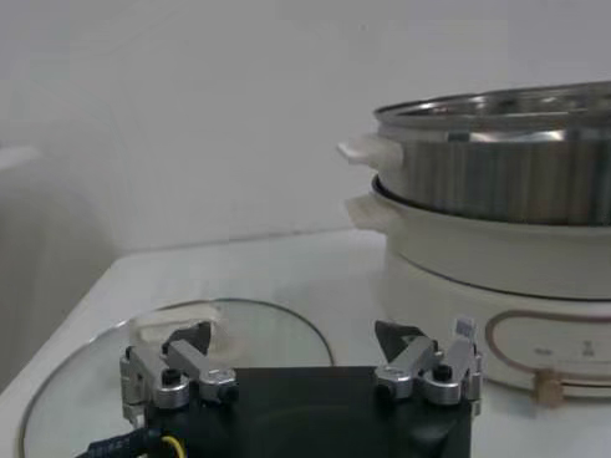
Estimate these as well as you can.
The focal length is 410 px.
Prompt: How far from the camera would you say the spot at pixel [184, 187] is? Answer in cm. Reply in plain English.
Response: The spot at pixel [184, 187] is at a depth of 68.9 cm.

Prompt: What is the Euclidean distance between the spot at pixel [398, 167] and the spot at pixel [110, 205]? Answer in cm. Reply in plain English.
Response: Measured point to point, the spot at pixel [398, 167] and the spot at pixel [110, 205] are 53.1 cm apart.

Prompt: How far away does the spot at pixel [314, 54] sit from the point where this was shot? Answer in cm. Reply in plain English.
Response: The spot at pixel [314, 54] has a depth from the camera of 64.8 cm.

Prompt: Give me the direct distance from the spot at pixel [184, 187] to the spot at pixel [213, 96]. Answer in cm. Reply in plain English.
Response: The 3D distance between the spot at pixel [184, 187] and the spot at pixel [213, 96] comes to 15.8 cm.

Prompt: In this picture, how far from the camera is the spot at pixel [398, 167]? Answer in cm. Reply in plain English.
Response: The camera sees the spot at pixel [398, 167] at a depth of 35.6 cm.

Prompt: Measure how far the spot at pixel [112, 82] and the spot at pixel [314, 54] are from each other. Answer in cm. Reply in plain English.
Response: From the spot at pixel [112, 82] to the spot at pixel [314, 54] it is 32.2 cm.

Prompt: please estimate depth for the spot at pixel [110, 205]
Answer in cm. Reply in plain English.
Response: From where the picture was taken, the spot at pixel [110, 205] is about 68.3 cm away.

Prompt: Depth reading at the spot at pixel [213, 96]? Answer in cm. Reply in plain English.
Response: The spot at pixel [213, 96] sits 64.9 cm from the camera.

